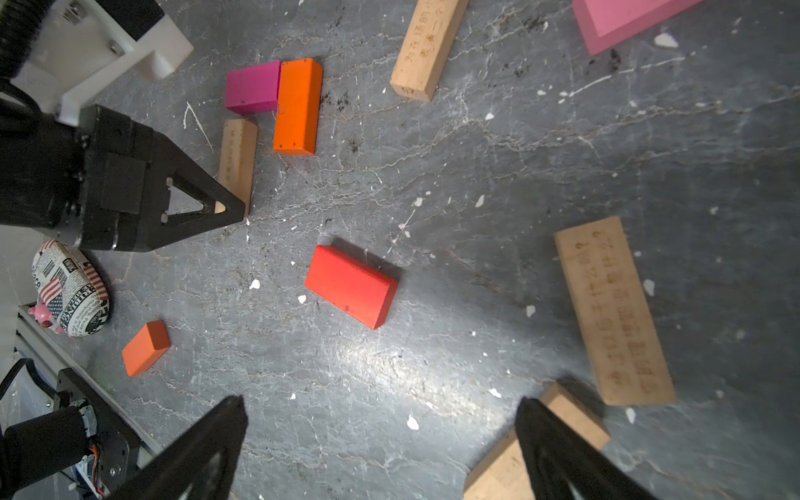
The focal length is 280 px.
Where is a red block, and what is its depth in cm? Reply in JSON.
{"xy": [348, 283], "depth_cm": 18.2}
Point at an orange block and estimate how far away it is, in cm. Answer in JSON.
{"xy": [301, 73], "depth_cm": 20.0}
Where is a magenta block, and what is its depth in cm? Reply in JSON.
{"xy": [251, 89], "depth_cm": 22.1}
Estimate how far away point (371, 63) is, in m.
0.193
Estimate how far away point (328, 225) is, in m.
0.208
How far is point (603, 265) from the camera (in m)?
0.127
